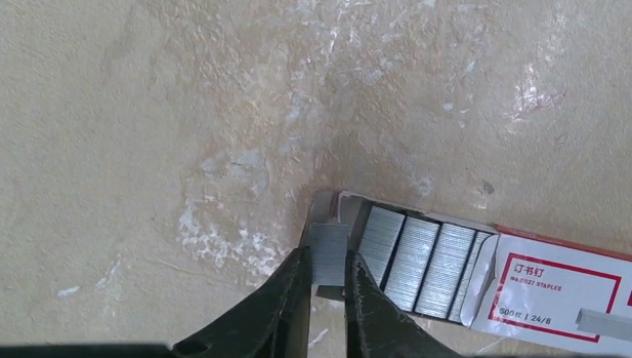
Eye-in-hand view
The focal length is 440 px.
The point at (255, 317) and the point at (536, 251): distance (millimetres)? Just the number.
109

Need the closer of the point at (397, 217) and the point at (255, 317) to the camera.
point at (255, 317)

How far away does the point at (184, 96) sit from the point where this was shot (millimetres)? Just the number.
160

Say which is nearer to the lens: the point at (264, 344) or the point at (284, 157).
point at (264, 344)

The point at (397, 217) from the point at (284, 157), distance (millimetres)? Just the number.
46

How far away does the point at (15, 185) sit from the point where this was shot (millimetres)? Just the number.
172

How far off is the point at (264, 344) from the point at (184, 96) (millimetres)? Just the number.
110

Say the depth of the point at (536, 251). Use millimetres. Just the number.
149

